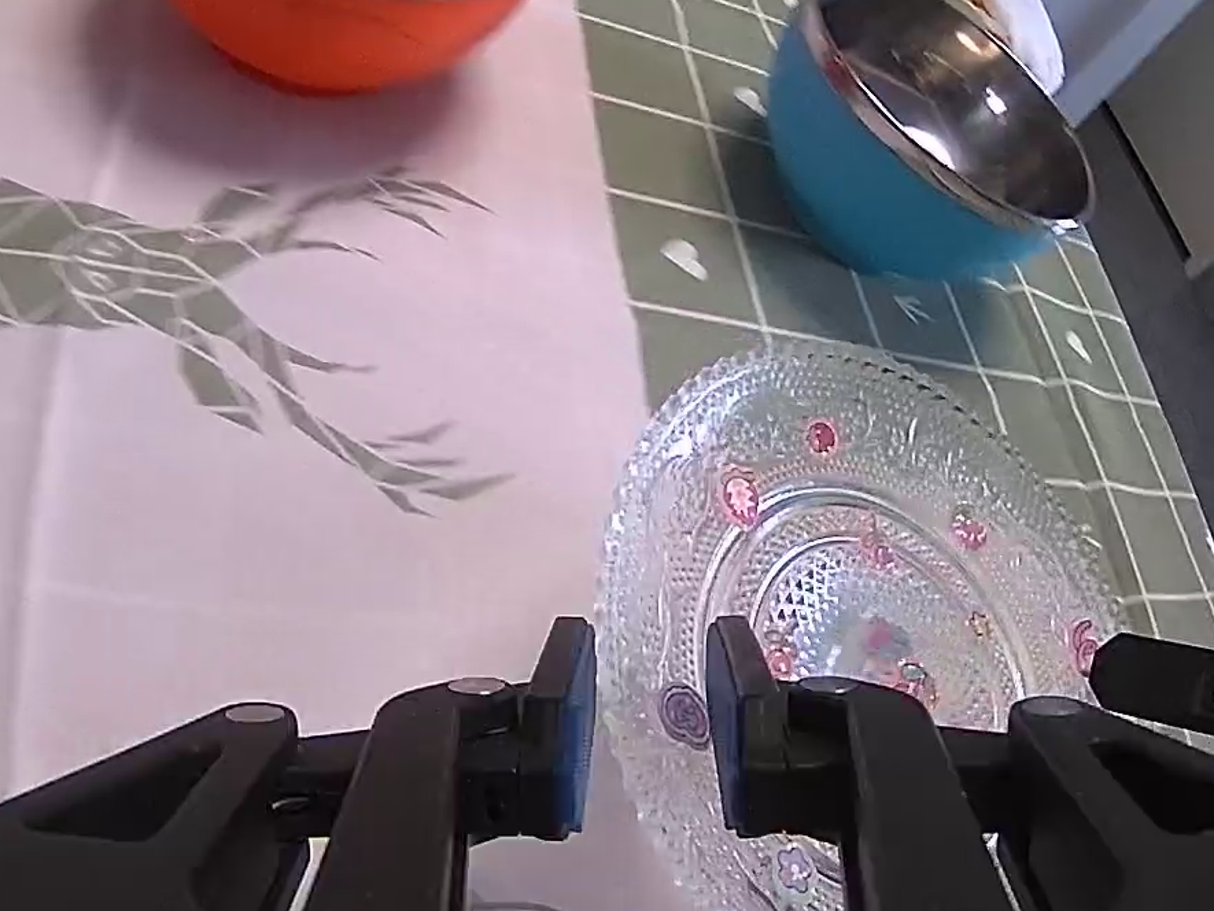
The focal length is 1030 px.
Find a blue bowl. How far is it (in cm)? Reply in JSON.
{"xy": [922, 155], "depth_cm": 30.2}
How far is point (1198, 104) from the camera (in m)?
2.475
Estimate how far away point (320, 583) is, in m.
0.214
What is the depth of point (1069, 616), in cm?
21.7
